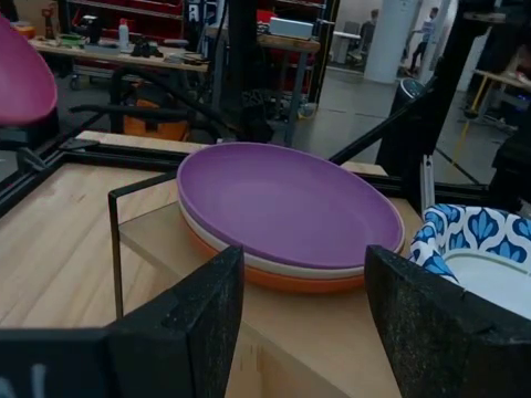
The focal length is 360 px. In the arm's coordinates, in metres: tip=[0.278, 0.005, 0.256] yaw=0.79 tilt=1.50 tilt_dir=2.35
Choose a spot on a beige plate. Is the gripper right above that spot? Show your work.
Beige plate: at (252, 259)
Spot straight below the gripper: below the picture
Offset right in the picture ≈ -0.018 m
Offset up in the picture ≈ 0.112 m
Picture right, in the arm's axes = (cos(yaw), sin(yaw)) = (cos(0.79), sin(0.79)) = (0.704, 0.710)
Picture up, in the arm's axes = (-sin(yaw), cos(yaw)) = (-0.710, 0.704)
Move = offset right × picture right + offset up × picture up = -0.018 × (0.704, 0.710) + 0.112 × (-0.710, 0.704) = (-0.092, 0.066) m
Goal = tip + move = (0.278, 0.005) + (-0.092, 0.066) = (0.186, 0.071) m
Distance to move = √((-0.092)² + 0.066²) = 0.113 m
Lined up (within 0.02 m)? 0.113 ≥ 0.02, so no
